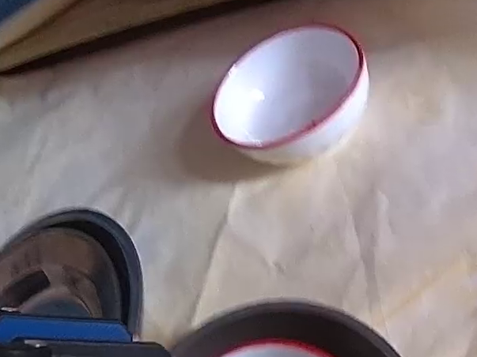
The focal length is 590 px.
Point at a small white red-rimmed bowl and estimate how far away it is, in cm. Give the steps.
Position in the image: (293, 104)
Opposite edges: (227, 143), (361, 47)
Size in pixels = √((361 - 227)² + (143 - 47)²) = 165 px
Physical size ≈ 8.7 cm
Distance from the camera = focal length · physical size / size in pixels = 590 · 8.7 / 165 = 31.1 cm
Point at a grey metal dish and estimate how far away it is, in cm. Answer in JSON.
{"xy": [304, 313], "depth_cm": 20.8}
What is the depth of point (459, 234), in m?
0.254
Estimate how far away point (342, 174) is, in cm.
29.9
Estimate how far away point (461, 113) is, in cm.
28.7
